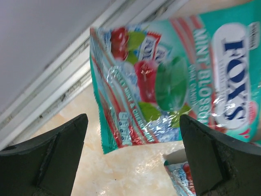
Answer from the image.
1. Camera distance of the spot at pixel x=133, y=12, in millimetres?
172 millimetres
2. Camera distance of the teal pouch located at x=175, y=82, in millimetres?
148 millimetres
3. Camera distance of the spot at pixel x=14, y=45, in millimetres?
190 millimetres
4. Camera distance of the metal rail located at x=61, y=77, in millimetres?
196 millimetres
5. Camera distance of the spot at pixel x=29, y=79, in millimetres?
205 millimetres
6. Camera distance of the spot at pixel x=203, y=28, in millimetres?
139 millimetres
